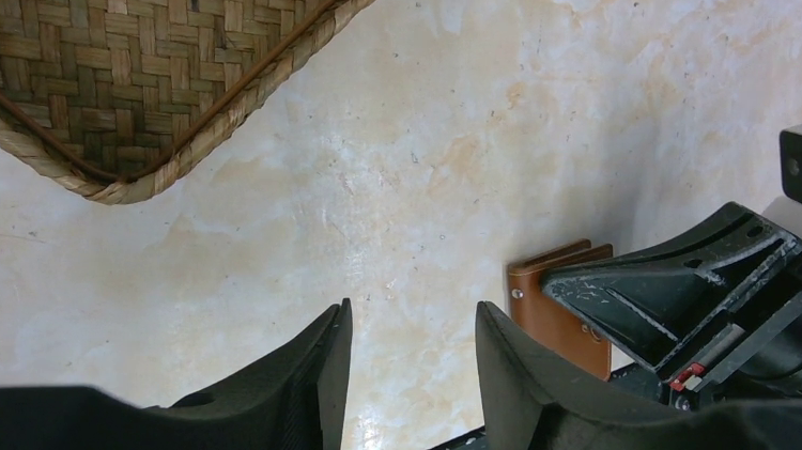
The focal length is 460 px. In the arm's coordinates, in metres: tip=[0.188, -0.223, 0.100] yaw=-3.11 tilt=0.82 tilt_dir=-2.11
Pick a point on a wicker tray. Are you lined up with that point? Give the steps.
Wicker tray: pixel (107, 84)
Where the gripper would land if lowered vertically: (321, 260)
Error right in the picture ≈ -0.080 m
Error up in the picture ≈ 0.076 m
Picture right, in the arm's axes = (cos(yaw), sin(yaw)) = (cos(-3.11), sin(-3.11)) = (-1.000, -0.032)
Picture up, in the arm's axes = (-sin(yaw), cos(yaw)) = (0.032, -1.000)
Move = error right × picture right + error up × picture up = -0.080 × (-1.000, -0.032) + 0.076 × (0.032, -1.000) = (0.082, -0.073) m
Goal = tip + move = (0.188, -0.223) + (0.082, -0.073) = (0.270, -0.296) m
Length of the move = √(0.082² + (-0.073)²) = 0.110 m
Lined up (within 0.02 m)? 0.110 ≥ 0.02, so no
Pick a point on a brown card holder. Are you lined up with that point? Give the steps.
Brown card holder: pixel (542, 316)
Where the gripper would land if lowered vertically: (321, 260)
Error right in the picture ≈ 0.138 m
Error up in the picture ≈ -0.048 m
Picture right, in the arm's axes = (cos(yaw), sin(yaw)) = (cos(-3.11), sin(-3.11)) = (-1.000, -0.032)
Picture up, in the arm's axes = (-sin(yaw), cos(yaw)) = (0.032, -1.000)
Move = error right × picture right + error up × picture up = 0.138 × (-1.000, -0.032) + (-0.048) × (0.032, -1.000) = (-0.140, 0.044) m
Goal = tip + move = (0.188, -0.223) + (-0.140, 0.044) = (0.048, -0.179) m
Length of the move = √((-0.140)² + 0.044²) = 0.147 m
Lined up (within 0.02 m)? 0.147 ≥ 0.02, so no
